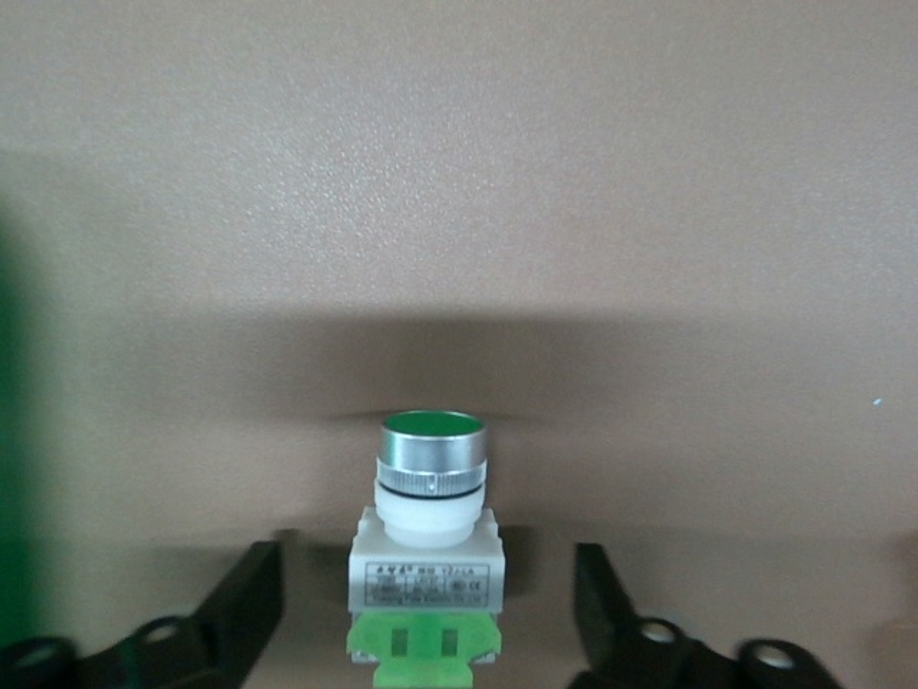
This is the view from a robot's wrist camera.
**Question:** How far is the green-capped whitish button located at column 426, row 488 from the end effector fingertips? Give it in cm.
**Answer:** ~4.2 centimetres

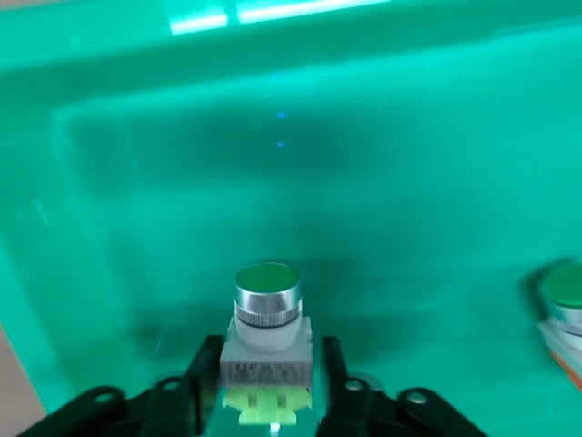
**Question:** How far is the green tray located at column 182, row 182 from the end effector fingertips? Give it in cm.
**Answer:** ~8.9 centimetres

